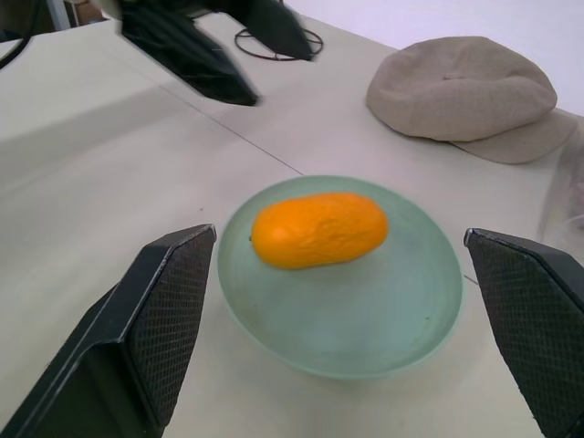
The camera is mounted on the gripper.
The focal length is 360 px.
> Range to the surface at (430, 151)? Tell me briefly.
The surface at (430, 151) sits 44.3 cm from the camera.
> Could you work out the distance between the surface at (430, 151) and the surface at (564, 239)? Use a full sentence.
As the crow flies, the surface at (430, 151) to the surface at (564, 239) is 16.9 cm.
> Find the real distance, not the image one, between the surface at (83, 111) and the surface at (18, 275). Use a full sentence.
The surface at (18, 275) lies at a distance from the surface at (83, 111) of about 25.2 cm.
> From the camera's point of view, is the surface at (49, 124) or the surface at (564, 239) farther away? Use a full sentence.
Between the surface at (564, 239) and the surface at (49, 124), the object deeper in the scene is the surface at (49, 124).
> i need the depth for the surface at (83, 111)
Use a full sentence.
Looking through the camera, the surface at (83, 111) is about 45.1 cm away.
